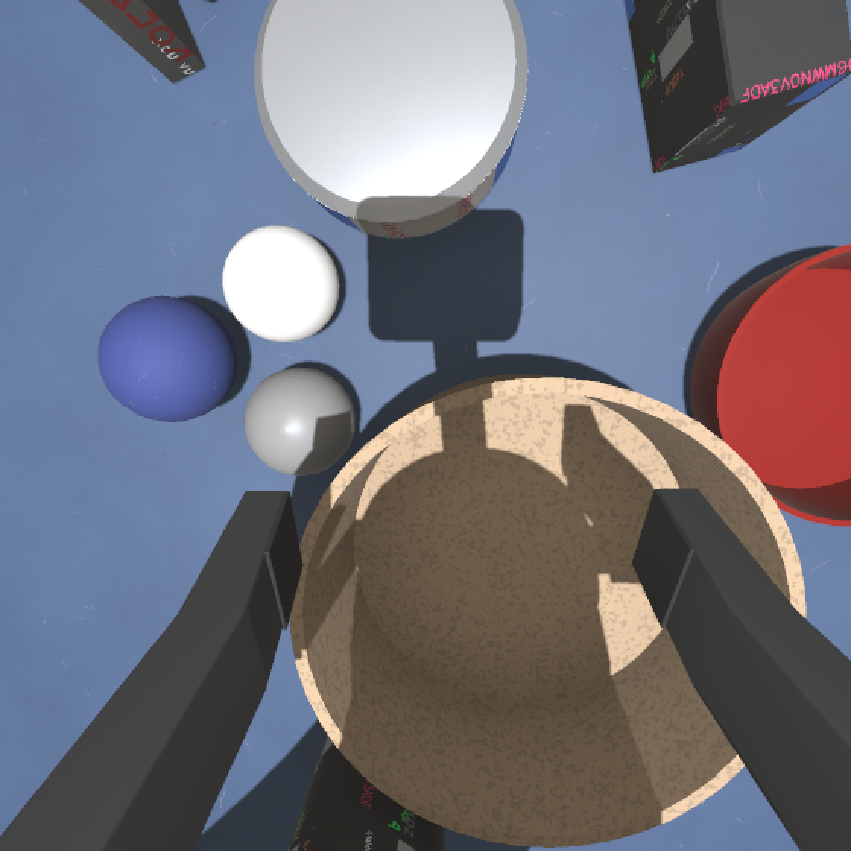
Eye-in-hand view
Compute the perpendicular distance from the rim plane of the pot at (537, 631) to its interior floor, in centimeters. approx. 5.8 cm
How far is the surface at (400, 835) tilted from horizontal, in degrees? approx. 90°
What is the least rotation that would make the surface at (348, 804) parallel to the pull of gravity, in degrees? approx. 0°
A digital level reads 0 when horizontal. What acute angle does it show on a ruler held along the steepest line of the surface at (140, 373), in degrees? approx. 10°
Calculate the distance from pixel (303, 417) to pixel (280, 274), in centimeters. approx. 4.6 cm
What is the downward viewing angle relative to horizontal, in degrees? approx. 79°
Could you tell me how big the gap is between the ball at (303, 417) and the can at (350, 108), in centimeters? approx. 5.3 cm
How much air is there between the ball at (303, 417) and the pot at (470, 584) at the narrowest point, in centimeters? approx. 0.7 cm
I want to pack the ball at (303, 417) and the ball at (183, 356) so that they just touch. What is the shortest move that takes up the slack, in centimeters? approx. 0.9 cm
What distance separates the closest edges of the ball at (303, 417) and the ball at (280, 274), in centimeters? approx. 0.9 cm
